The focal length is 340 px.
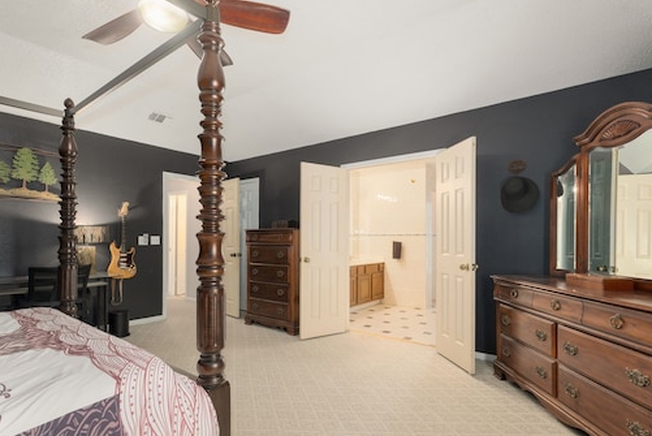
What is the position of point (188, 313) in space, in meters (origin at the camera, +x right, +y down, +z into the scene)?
(-2.36, 1.66, 5.86)

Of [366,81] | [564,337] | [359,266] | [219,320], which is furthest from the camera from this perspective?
[359,266]

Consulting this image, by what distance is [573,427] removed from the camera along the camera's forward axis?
2.10 meters

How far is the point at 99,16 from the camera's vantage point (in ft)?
10.4

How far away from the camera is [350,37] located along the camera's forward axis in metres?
3.27

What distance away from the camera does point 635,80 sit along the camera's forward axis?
109 inches

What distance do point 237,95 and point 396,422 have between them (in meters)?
4.24

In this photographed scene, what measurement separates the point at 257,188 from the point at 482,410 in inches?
181

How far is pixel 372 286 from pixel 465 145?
3.69 meters

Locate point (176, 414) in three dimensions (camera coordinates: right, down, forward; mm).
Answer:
(-580, 770, 1304)

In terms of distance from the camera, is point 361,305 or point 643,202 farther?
point 361,305

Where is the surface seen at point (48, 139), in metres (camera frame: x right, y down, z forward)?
(-3.38, -0.94, 4.39)

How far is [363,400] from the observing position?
2.60m

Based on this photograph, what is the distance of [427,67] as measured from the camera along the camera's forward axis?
3.40 m

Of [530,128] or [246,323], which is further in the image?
[246,323]

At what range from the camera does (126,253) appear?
481 cm

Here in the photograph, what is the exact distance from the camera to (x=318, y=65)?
12.5 feet

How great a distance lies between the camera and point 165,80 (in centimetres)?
430

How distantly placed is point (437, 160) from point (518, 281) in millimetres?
1633

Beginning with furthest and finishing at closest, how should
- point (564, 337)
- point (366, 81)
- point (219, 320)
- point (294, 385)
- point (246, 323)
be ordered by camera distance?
1. point (246, 323)
2. point (366, 81)
3. point (294, 385)
4. point (564, 337)
5. point (219, 320)

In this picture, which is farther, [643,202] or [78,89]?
[78,89]

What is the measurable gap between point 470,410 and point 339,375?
1181mm

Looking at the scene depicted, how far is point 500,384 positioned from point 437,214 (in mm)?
1793
